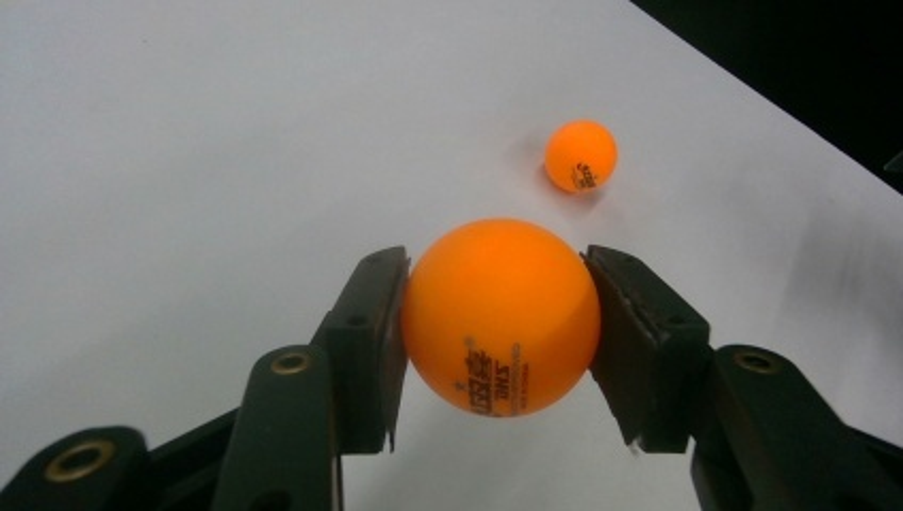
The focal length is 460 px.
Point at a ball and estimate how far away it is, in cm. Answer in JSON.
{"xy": [499, 303], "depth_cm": 6.9}
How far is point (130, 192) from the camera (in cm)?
19.4
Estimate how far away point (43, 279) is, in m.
0.166
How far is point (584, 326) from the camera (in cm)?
7.7
